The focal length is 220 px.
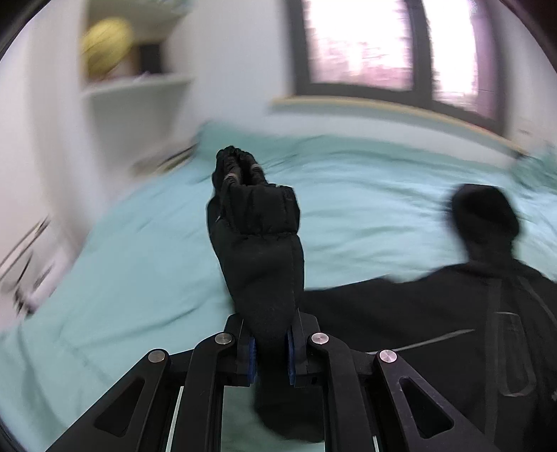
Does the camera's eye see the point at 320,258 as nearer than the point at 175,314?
No

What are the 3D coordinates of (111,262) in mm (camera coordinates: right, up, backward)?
(-337, -70, -345)

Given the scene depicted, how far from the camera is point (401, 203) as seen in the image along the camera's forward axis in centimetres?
50.7

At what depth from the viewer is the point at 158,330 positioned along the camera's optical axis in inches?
10.00

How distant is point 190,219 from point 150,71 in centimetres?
75.2

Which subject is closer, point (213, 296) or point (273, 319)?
point (273, 319)

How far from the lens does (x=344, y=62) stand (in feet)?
2.54

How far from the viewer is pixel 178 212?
1.656ft

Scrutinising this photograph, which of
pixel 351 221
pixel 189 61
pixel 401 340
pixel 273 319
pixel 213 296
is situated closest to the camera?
pixel 273 319

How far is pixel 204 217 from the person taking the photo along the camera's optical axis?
0.49 metres

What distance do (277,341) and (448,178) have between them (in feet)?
2.87

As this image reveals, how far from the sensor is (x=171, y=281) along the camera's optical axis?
0.33 meters

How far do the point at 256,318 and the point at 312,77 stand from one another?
41.08 inches

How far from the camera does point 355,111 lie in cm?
77.5

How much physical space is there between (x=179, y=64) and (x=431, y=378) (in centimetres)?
130.1

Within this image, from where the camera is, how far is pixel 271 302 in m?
0.08

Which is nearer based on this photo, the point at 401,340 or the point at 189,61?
the point at 401,340

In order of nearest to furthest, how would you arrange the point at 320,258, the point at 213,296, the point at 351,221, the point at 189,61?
1. the point at 213,296
2. the point at 320,258
3. the point at 351,221
4. the point at 189,61

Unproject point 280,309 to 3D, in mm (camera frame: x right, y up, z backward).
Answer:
(1, -33, -83)

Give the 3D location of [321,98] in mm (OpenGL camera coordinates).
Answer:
(177, 527, -780)

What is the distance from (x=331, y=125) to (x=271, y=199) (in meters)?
0.88

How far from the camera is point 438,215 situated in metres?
0.47

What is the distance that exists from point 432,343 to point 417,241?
0.818ft
